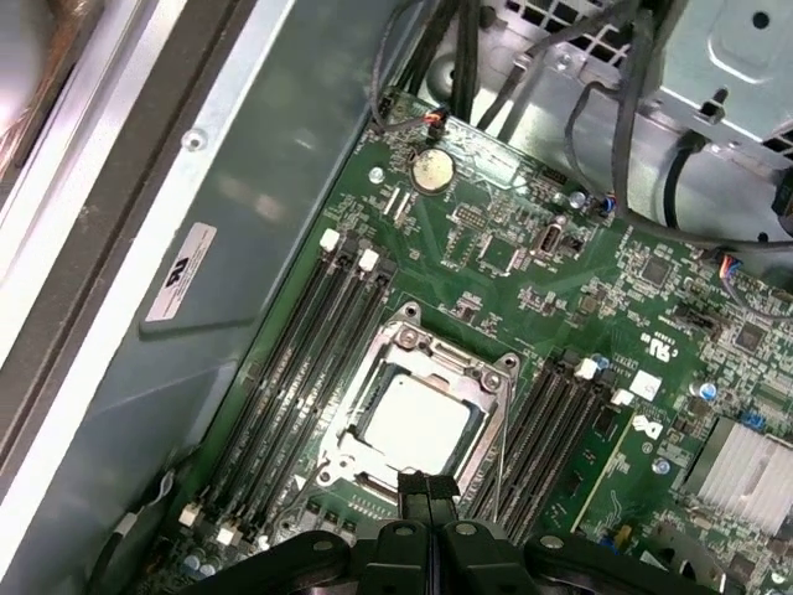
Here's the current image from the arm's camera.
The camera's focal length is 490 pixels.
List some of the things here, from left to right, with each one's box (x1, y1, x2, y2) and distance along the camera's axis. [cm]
- black cable: [84, 532, 125, 595], 19.1 cm
- green motherboard: [134, 119, 793, 594], 24.6 cm
- black memory slot: [242, 275, 364, 522], 24.4 cm
- metal CPU socket frame: [317, 302, 520, 503], 23.8 cm
- black cable: [369, 0, 425, 133], 20.7 cm
- black cable: [396, 0, 457, 95], 25.8 cm
- black cable: [450, 0, 480, 123], 25.3 cm
- black memory slot: [468, 363, 559, 518], 24.2 cm
- black memory slot: [502, 384, 585, 536], 24.4 cm
- black memory slot: [512, 394, 602, 543], 24.1 cm
- black cable: [612, 10, 793, 253], 17.0 cm
- black cable: [663, 130, 708, 229], 24.8 cm
- silver heatsink: [685, 418, 793, 534], 23.6 cm

